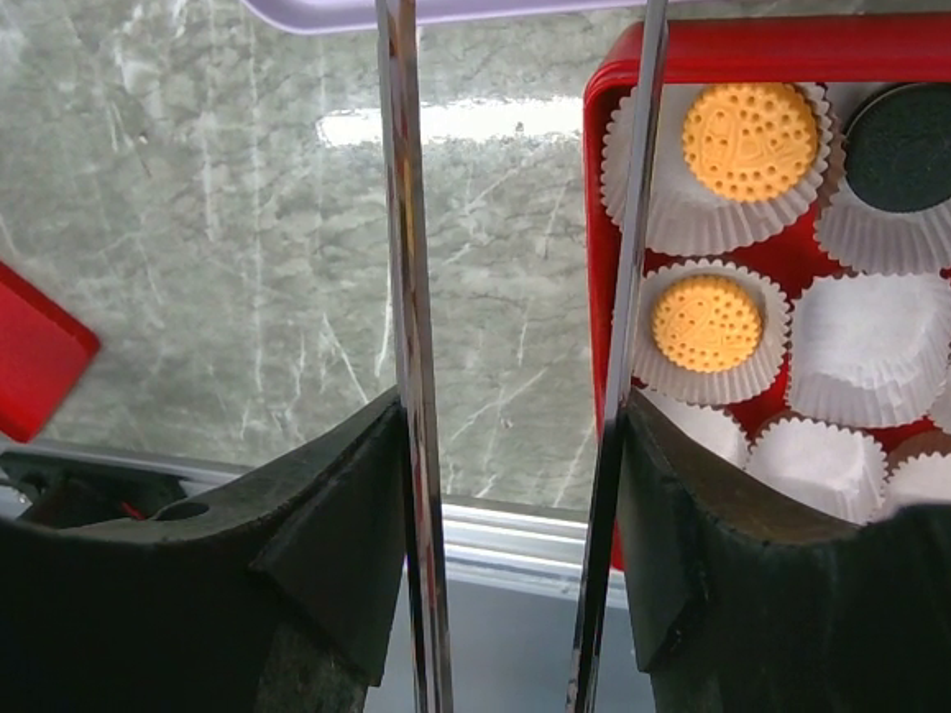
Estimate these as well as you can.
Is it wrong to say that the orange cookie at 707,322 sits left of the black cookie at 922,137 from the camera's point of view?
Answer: No.
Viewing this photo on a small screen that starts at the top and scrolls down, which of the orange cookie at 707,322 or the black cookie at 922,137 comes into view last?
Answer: The orange cookie.
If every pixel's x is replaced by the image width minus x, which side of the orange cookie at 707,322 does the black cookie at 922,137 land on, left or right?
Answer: Left.
